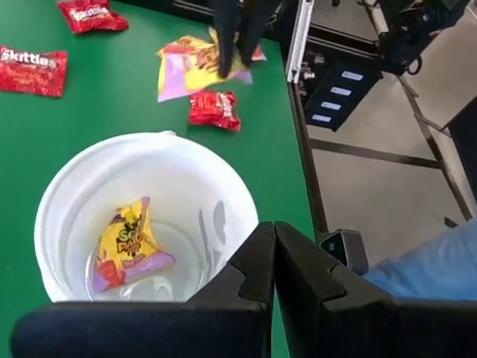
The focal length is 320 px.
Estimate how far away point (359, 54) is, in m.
0.624
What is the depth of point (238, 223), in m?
0.255
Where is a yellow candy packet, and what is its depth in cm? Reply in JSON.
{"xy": [130, 255], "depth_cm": 29.3}
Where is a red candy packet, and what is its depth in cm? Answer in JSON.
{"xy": [27, 73], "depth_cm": 38.0}
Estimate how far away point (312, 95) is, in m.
0.696
